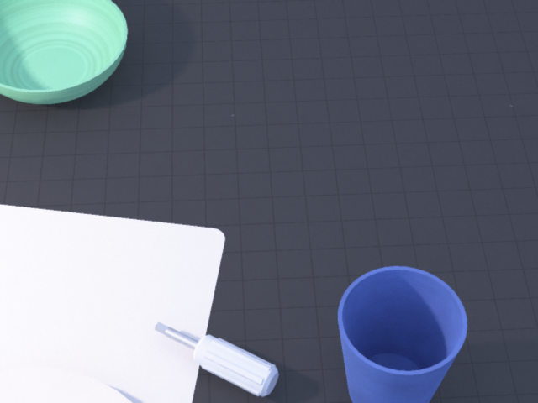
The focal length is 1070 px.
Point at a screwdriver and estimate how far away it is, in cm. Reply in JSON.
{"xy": [228, 361], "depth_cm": 81.7}
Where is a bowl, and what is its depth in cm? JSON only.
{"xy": [58, 48], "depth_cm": 106.8}
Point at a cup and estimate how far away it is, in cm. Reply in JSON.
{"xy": [399, 334], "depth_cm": 83.0}
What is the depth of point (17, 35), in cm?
106.6
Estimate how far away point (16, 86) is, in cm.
103.2
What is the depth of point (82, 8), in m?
1.07
